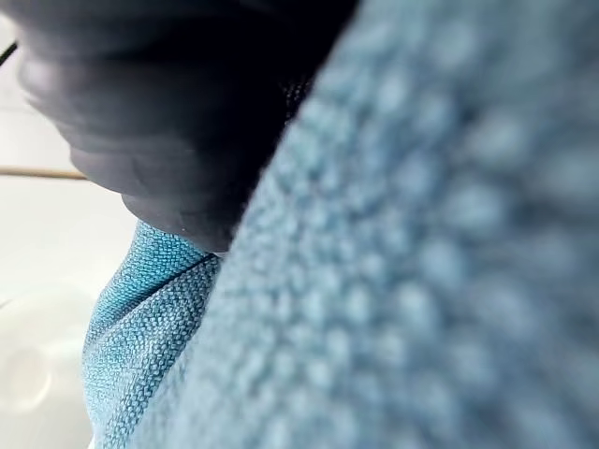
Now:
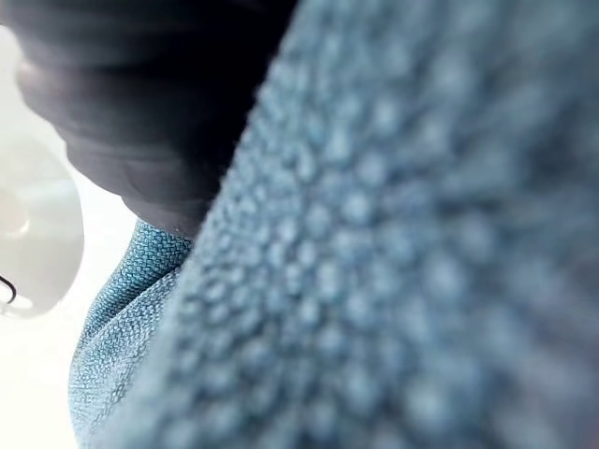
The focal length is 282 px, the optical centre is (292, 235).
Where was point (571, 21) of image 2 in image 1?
out of view
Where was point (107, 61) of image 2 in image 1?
on the gripper
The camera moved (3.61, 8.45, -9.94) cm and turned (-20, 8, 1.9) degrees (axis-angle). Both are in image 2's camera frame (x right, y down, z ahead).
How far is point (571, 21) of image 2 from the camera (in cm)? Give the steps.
Match in image 1: out of view, so can't triangulate
Estimated depth ≈ 2.6 cm
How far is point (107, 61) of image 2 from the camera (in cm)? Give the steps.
Match in image 1: it moves with the camera, so can't triangulate
Estimated depth ≈ 4.3 cm
